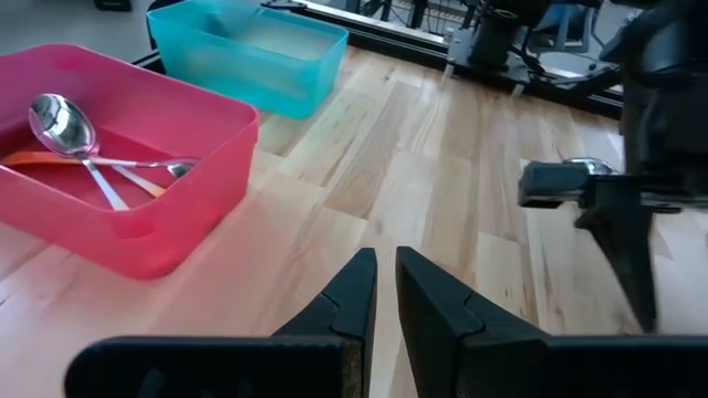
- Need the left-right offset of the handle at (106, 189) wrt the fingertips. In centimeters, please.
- 18.4 cm to the left
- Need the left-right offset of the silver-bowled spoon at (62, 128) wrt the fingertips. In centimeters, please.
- 22.2 cm to the left
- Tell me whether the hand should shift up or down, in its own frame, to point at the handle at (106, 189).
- Down
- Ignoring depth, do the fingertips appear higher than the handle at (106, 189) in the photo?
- No
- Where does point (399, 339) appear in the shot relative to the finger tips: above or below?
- Below
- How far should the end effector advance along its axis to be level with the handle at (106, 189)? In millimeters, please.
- About 138 mm
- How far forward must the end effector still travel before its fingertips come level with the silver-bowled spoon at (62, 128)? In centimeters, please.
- About 16.1 cm
